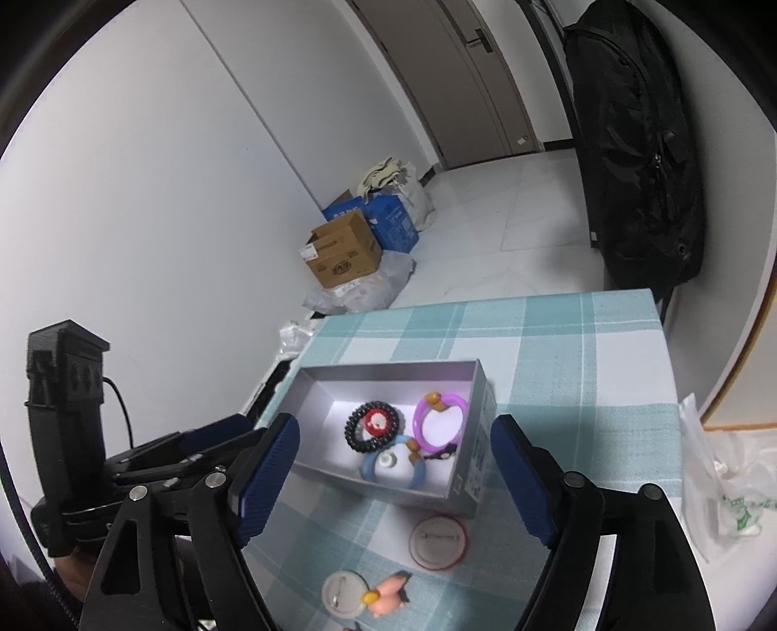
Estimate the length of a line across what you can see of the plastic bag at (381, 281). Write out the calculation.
Physical size ≈ 42.8 cm
Opposite edges: (323, 313), (414, 264)
Size in the image = √((414 - 323)² + (313 - 264)²) = 103 px
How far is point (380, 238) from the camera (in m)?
1.253
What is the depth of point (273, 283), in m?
1.100
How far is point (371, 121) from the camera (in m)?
1.571
